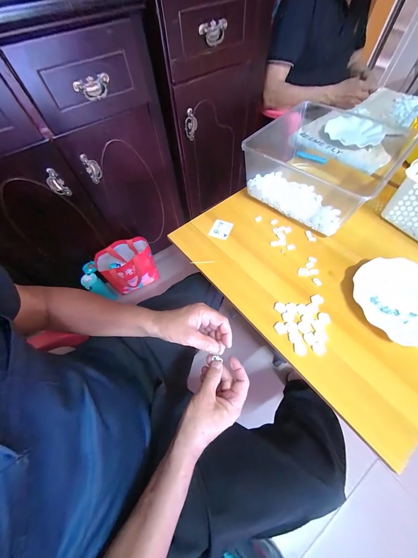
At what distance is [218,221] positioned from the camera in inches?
21.54

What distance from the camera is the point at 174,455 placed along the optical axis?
27.2 cm

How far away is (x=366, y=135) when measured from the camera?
71.6 centimetres

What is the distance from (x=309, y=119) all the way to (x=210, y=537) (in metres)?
1.193

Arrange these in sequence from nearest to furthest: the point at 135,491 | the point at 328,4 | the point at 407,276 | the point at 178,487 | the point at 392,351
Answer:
the point at 178,487 < the point at 135,491 < the point at 392,351 < the point at 407,276 < the point at 328,4

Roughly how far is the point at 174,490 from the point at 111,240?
0.866m

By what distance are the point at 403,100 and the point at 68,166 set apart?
51.03 inches

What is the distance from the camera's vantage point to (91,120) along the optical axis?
554mm

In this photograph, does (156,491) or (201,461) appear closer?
(156,491)

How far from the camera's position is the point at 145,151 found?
2.351 ft

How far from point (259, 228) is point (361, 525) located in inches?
74.10

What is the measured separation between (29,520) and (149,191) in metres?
0.828

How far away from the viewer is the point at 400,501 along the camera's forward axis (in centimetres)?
116.4

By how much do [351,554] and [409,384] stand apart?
1628 mm

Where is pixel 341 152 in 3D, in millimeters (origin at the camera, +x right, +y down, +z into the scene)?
(440, -420, 675)

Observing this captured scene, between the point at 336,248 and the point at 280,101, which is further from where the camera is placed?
the point at 280,101

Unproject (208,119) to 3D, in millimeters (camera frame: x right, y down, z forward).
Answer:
(-3, -559, 712)

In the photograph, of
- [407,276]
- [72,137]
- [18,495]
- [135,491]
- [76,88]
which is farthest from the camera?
[72,137]

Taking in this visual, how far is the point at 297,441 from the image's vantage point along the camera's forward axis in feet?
1.197

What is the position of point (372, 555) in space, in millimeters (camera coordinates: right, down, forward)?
(869, 1465, 1076)

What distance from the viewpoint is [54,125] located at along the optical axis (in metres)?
0.523

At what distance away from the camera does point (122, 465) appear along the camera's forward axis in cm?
29.0

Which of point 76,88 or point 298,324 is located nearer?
point 298,324
